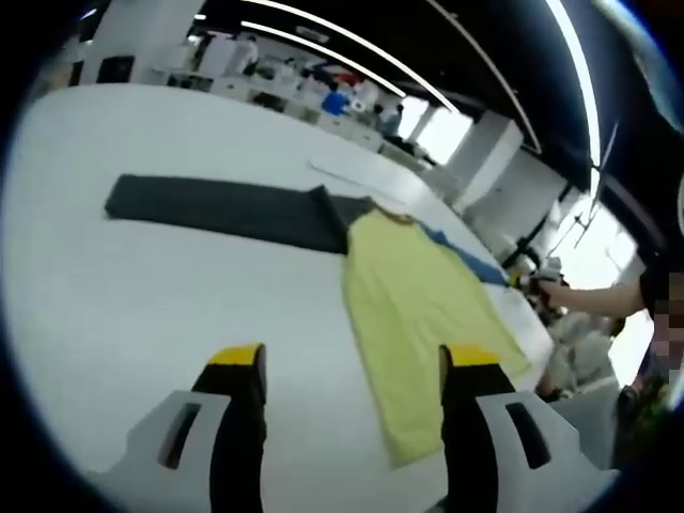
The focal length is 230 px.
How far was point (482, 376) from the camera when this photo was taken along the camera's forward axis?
7.1cm

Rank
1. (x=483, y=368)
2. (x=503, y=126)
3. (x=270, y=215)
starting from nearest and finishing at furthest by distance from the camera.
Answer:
1. (x=483, y=368)
2. (x=270, y=215)
3. (x=503, y=126)

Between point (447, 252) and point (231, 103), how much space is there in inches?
35.98

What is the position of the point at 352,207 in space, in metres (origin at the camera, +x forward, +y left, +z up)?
(0.391, -0.002, 0.074)

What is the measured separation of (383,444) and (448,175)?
9.332ft

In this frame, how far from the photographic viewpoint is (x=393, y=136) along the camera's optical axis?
266.2 cm

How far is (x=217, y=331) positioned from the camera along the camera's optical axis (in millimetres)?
132

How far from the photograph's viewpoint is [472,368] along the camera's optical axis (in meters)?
0.08

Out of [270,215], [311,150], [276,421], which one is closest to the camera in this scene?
[276,421]

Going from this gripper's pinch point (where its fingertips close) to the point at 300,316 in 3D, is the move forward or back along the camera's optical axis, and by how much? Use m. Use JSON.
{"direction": "forward", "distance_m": 0.058}

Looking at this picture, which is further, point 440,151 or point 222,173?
point 440,151

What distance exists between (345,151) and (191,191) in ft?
2.11

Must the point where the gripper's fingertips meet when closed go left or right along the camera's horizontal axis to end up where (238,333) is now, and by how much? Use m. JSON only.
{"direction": "left", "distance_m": 0.078}

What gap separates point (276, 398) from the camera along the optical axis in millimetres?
120

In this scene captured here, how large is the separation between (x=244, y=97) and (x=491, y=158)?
160.67 inches

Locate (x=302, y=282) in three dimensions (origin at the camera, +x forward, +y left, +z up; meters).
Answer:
(0.213, 0.046, -0.031)

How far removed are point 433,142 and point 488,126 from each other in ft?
5.49

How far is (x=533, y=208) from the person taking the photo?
3.41 m

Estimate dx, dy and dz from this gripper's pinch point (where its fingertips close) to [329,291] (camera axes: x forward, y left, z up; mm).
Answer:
(98, 19, 10)

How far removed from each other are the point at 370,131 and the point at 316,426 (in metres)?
2.65

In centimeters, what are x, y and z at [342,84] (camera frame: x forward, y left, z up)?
(502.1, 24.0, 453.6)

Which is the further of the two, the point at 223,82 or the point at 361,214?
the point at 223,82

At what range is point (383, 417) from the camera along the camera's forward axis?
0.14m

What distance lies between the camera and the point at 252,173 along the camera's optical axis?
0.32 meters

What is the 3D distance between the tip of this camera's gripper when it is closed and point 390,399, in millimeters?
87

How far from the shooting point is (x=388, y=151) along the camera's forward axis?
2502mm

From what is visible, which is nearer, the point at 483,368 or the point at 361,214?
the point at 483,368
